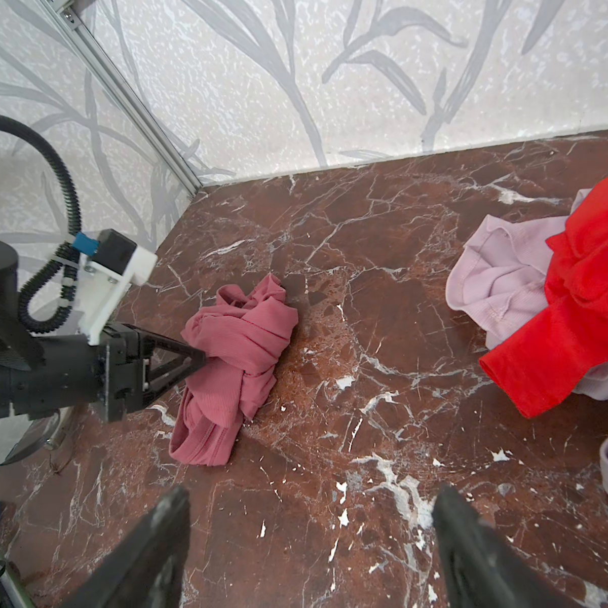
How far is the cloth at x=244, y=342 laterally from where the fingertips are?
Left: 7.0 centimeters
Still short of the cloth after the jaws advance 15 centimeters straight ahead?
Yes
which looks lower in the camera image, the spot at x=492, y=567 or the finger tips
The spot at x=492, y=567
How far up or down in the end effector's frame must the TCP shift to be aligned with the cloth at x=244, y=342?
Down: 13.0 centimeters
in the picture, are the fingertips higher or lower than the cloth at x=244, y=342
Lower
